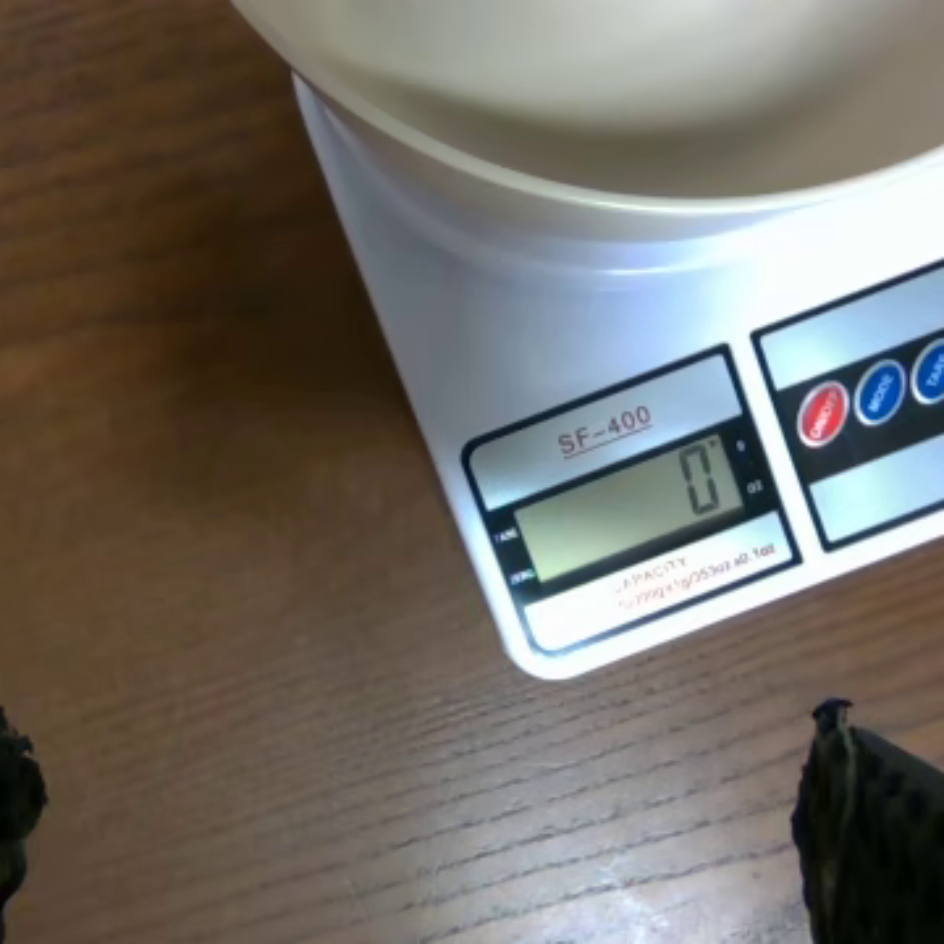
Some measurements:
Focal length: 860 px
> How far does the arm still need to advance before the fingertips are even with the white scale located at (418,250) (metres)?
about 0.131 m
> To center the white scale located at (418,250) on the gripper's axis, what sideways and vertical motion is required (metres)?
left 0.001 m and up 0.031 m
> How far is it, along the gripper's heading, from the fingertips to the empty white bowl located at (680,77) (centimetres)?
about 13.7 cm
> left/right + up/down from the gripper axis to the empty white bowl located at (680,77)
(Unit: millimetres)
right 57 mm and up 68 mm
